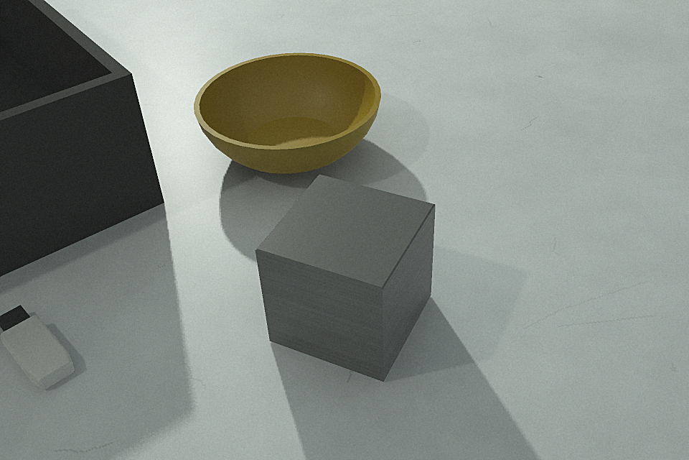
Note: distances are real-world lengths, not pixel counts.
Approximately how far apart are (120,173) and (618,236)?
9.51 inches

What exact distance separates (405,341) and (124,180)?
0.162m

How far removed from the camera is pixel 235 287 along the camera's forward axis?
1.105 feet

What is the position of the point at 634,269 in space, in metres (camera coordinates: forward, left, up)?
(0.335, -0.131, -0.018)

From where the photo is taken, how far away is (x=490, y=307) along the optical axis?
1.053 feet

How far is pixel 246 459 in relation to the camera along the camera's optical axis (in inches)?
10.58

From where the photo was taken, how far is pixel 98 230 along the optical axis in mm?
370

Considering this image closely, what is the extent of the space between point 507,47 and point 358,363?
294mm

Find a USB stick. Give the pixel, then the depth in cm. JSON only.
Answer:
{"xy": [34, 348], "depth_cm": 30.3}

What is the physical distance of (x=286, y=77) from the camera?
0.441 m

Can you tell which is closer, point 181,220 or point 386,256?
point 386,256

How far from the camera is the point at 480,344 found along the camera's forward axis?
1.002 feet

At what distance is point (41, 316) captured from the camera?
32.8cm

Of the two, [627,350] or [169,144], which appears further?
[169,144]

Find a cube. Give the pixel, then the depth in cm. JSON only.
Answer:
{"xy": [348, 274], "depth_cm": 26.5}

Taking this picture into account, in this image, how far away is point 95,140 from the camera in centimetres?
34.4

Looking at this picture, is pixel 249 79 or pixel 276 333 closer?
pixel 276 333

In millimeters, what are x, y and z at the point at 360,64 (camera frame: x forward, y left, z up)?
(493, -11, 110)

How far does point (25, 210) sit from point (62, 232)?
0.023m
